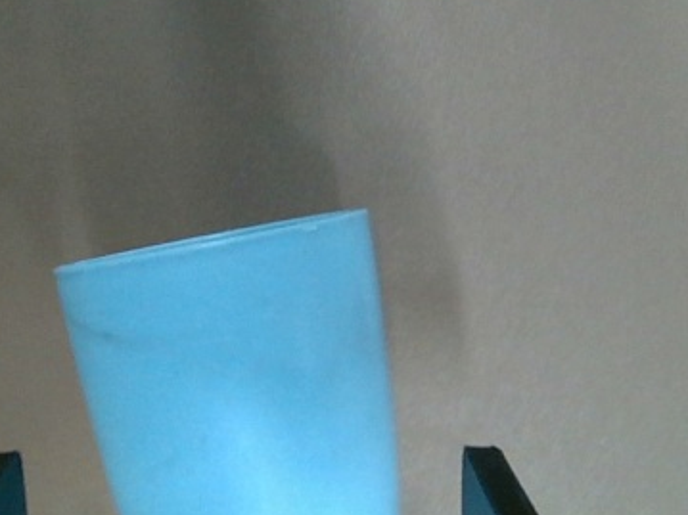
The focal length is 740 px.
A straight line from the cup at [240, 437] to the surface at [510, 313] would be 3.6in long.
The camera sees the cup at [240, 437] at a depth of 6.4in.
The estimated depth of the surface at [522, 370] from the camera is 8.6in.
